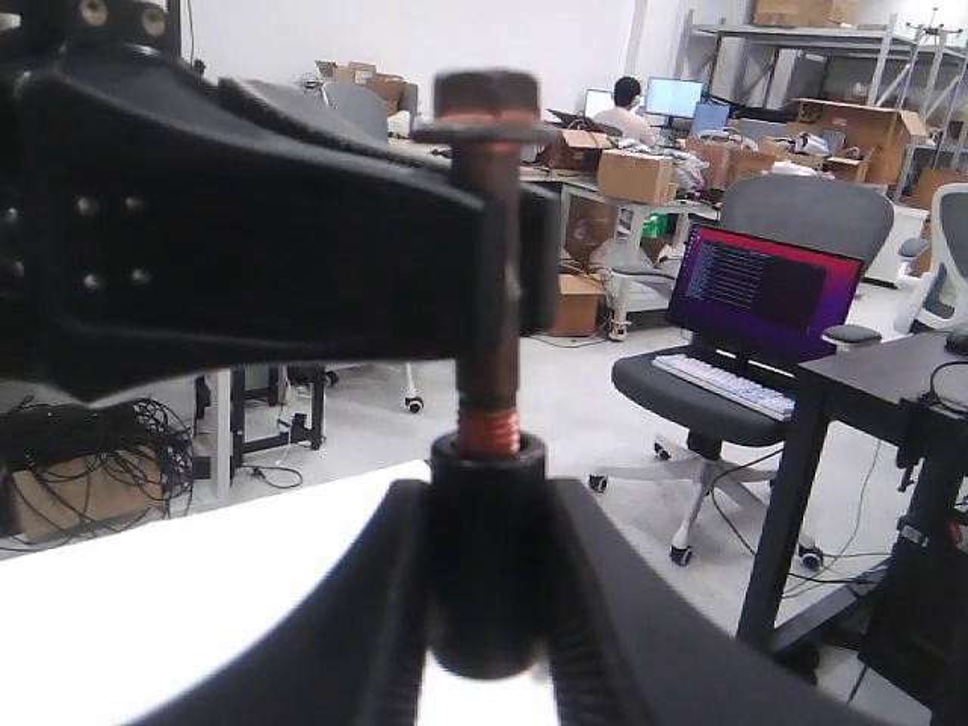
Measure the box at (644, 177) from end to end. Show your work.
Real span ≈ 31.9 cm
Edges: (599, 172), (670, 181)
Span in pixels = √((670 - 599)² + (181 - 172)²) = 72 px
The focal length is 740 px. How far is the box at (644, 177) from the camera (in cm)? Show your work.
Depth = focal length · real span / span in pixels = 740 · 31.9 / 72 = 327.9 cm
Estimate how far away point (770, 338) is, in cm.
193.0
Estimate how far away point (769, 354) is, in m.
1.933
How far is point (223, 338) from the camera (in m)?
0.109
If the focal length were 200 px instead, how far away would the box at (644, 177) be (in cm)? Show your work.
Depth = focal length · real span / span in pixels = 200 · 31.9 / 72 = 88.6 cm
